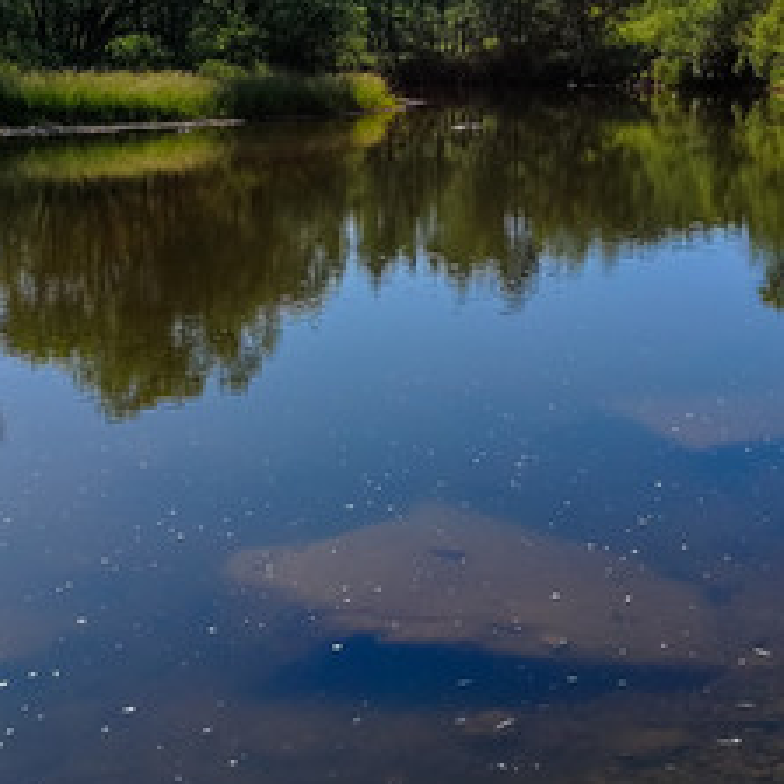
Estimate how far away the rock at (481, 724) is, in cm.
515.2
